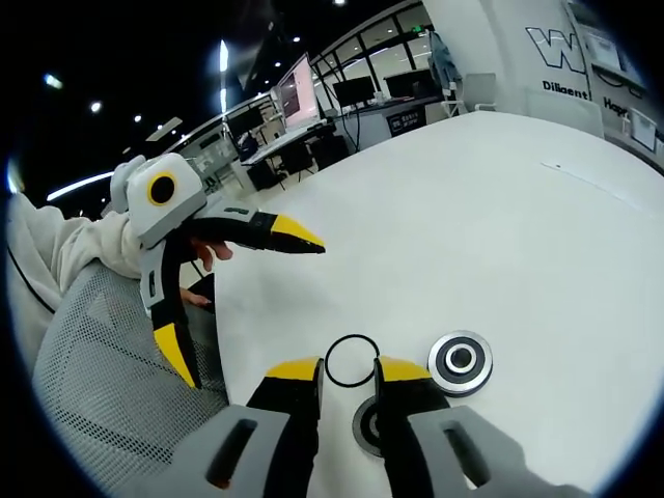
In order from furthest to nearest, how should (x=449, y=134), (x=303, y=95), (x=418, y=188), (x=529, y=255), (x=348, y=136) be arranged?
(x=348, y=136) → (x=303, y=95) → (x=449, y=134) → (x=418, y=188) → (x=529, y=255)

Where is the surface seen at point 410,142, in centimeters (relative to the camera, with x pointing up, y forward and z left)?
(30.2, 51.7, -18.2)

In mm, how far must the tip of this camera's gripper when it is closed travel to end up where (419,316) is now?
67

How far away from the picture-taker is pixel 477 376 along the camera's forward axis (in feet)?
0.310

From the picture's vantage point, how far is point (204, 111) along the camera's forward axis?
3.508 metres

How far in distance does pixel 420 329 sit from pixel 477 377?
0.205 feet

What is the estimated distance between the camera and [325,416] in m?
0.123

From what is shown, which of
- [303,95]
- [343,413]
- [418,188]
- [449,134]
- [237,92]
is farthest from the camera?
[237,92]

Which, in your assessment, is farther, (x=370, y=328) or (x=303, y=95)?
(x=303, y=95)

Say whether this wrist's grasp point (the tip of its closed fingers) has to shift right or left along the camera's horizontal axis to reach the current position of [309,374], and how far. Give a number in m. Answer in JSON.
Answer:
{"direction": "left", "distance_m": 0.019}

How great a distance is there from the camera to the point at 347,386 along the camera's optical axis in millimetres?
136

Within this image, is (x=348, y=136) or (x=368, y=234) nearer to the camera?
(x=368, y=234)

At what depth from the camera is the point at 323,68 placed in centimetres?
356.4

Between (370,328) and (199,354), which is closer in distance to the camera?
(370,328)

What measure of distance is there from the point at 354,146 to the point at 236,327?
8.210 ft

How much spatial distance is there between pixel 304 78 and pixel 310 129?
0.198 metres

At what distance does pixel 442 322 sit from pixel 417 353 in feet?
0.101

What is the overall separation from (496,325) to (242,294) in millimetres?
280

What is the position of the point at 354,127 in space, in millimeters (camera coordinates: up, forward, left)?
(1404, 2127, -126)

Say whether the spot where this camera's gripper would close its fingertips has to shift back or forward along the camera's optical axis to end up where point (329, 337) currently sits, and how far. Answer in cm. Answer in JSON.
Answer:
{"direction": "forward", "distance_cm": 4.9}

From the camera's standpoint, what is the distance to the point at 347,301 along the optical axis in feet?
0.652

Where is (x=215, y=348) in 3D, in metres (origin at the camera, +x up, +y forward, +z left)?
(-0.118, 0.226, 0.161)

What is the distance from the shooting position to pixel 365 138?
2.112 metres

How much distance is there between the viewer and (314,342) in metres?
0.175

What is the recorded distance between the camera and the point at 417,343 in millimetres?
144

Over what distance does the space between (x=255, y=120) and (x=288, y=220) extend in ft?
12.680

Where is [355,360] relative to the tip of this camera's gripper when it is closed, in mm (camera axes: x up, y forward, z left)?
(-18, 26, -5)
